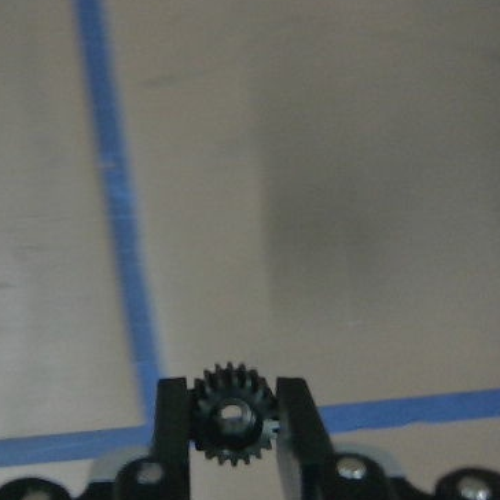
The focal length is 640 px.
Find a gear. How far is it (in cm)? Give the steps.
Pixel: (234, 421)
Opposite edges: (234, 367), (234, 464)
Size in the image = 464 − 367 = 97 px
Actual size ≈ 2.1 cm
Depth = focal length × actual size ÷ size in the image = 640 × 2.1 ÷ 97 = 13.9 cm
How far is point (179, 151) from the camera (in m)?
0.213
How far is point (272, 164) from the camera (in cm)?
21.3
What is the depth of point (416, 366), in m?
0.216
